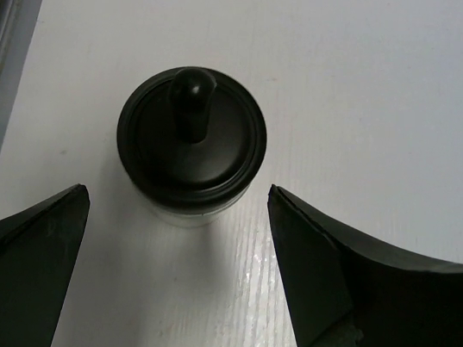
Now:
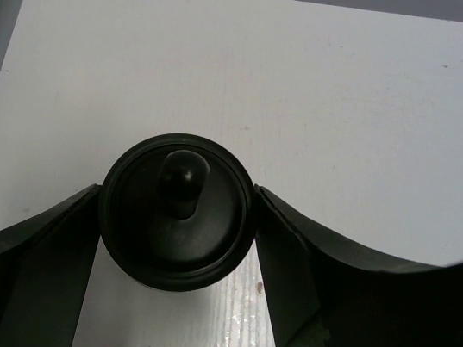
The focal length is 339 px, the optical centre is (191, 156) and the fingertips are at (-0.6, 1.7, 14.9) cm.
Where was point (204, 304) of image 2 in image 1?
[227, 243]
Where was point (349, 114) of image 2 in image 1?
[381, 66]
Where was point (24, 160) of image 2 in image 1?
[59, 108]
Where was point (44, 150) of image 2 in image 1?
[77, 98]
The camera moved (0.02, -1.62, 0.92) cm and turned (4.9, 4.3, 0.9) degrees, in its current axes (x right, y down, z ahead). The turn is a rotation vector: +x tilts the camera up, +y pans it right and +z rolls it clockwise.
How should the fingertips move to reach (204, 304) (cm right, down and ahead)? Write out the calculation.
Match in image 1: (227, 243)
Lens distortion: small
With the camera's turn undone = (227, 243) rotated by (-4.9, -4.3, -0.9) degrees = (204, 274)
Disparity in y = 274 − 304 = -30 px
Pixels from centre = 274 − 156 = 118 px
Depth = (focal length × move down − pixels from centre × move ahead) ÷ disparity = (339 × (-1.62) − 118 × 0.92) ÷ (-30) = (-549.18 − 108.56) ÷ (-30) = -657.74 ÷ (-30) = 21.9 cm
Right of the camera = (x − centre x) × depth ÷ focal length = (204 − 191) × 21.9 ÷ 339 = 0.8 cm
Down from the camera = (y − centre y) × depth ÷ focal length = (304 − 156) × 21.9 ÷ 339 = 9.6 cm
Offset = (right, down, depth) − fingertips = (0.8, 9.6, 21.9) − (-0.6, 1.7, 14.9) = (1.4, 7.9, 7.0) cm
Is that point where the fingertips would close? no
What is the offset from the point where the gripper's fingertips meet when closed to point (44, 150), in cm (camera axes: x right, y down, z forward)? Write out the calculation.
Match in image 1: (77, 98)
Lens distortion: small
With the camera's turn undone = (77, 98) rotated by (-4.9, -4.3, -0.9) degrees = (49, 128)
Disparity in y = 128 − 150 = -22 px
Pixels from centre = 128 − 156 = -28 px
Depth = (focal length × move down − pixels from centre × move ahead) ÷ disparity = (339 × (-1.62) − (-28) × 0.92) ÷ (-22) = (-549.18 − (-25.76)) ÷ (-22) = -523.42 ÷ (-22) = 23.8 cm
Right of the camera = (x − centre x) × depth ÷ focal length = (44 − 191) × 23.8 ÷ 339 = -10.3 cm
Down from the camera = (y − centre y) × depth ÷ focal length = (150 − 156) × 23.8 ÷ 339 = -0.4 cm
Offset = (right, down, depth) − fingertips = (-10.3, -0.4, 23.8) − (-0.6, 1.7, 14.9) = (-9.7, -2.1, 8.9) cm
Is that point where the fingertips would close? no
